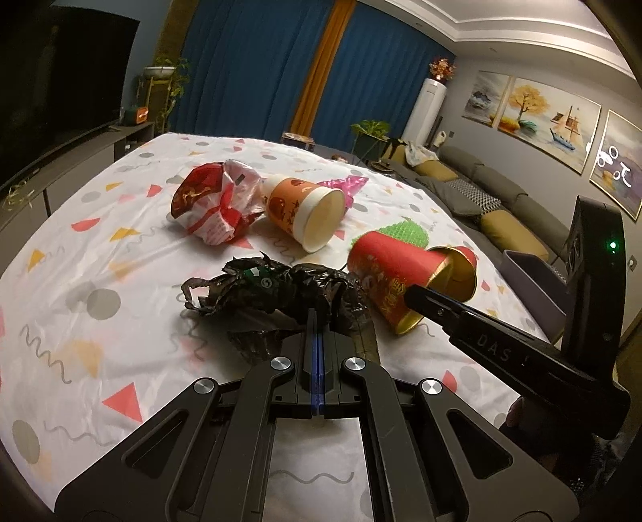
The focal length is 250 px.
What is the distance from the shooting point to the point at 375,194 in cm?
51.2

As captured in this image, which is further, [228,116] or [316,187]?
[228,116]

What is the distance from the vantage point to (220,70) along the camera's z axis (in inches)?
87.94

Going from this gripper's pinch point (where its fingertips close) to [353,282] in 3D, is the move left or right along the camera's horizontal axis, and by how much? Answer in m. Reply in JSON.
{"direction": "right", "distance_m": 0.021}

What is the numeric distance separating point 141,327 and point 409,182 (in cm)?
228.8

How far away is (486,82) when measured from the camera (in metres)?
1.953

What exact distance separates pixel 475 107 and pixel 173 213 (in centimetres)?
350.6

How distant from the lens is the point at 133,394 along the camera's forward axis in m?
0.097

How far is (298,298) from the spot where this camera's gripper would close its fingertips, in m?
0.021

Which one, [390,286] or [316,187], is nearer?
[390,286]

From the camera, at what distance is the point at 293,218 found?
238 millimetres

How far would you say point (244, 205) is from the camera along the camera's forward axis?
0.738ft

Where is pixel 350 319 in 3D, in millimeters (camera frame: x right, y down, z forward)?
(17, 34, 128)

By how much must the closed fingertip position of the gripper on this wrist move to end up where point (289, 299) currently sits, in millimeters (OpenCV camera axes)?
(-17, -8, 14)

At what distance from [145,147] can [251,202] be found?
1.206 ft

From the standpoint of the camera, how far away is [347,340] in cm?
9.9

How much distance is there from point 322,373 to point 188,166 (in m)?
0.404

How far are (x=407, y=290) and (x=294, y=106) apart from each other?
3262 mm

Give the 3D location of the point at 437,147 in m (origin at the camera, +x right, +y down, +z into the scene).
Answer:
(1.672, -1.518, 2.917)

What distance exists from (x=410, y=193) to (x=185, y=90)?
3232 mm

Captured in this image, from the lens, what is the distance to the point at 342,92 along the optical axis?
2716 mm

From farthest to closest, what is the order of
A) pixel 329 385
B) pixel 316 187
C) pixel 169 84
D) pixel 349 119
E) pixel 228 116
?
pixel 349 119, pixel 228 116, pixel 169 84, pixel 316 187, pixel 329 385

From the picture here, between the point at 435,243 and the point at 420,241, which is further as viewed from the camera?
the point at 435,243

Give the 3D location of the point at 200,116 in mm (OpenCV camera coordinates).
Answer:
(-1554, -1825, 2558)

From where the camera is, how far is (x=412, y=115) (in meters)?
2.892

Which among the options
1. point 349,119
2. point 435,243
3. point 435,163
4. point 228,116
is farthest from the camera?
point 349,119

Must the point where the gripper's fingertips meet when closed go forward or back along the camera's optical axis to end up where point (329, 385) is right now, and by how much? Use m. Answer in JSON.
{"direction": "back", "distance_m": 0.057}
